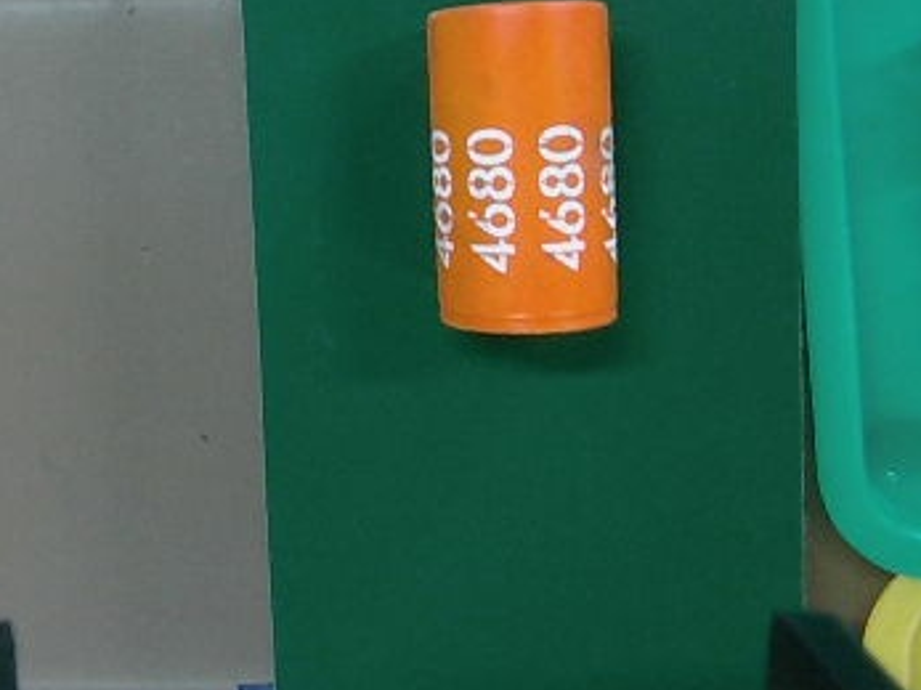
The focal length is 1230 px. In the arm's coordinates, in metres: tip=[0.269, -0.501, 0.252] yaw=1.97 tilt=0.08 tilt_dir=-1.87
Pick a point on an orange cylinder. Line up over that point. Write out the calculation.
Orange cylinder: pixel (521, 96)
Going straight down, the gripper lands at: (379, 383)
Offset right in the image ~ 0.036 m
Offset up in the image ~ 0.077 m
Image right, in the arm's axes = (cos(yaw), sin(yaw)) = (cos(1.97), sin(1.97)) = (-0.389, 0.921)
Image up, in the arm's axes = (-sin(yaw), cos(yaw)) = (-0.921, -0.389)
Move = offset right * image right + offset up * image up = 0.036 * (-0.389, 0.921) + 0.077 * (-0.921, -0.389) = (-0.085, 0.003) m
New position = tip + move = (0.269, -0.501) + (-0.085, 0.003) = (0.184, -0.498) m
Distance to move = sqrt((-0.085)**2 + 0.003**2) = 0.085 m
Lined up before moving (within 0.02 m)? 0.085 >= 0.02, so no
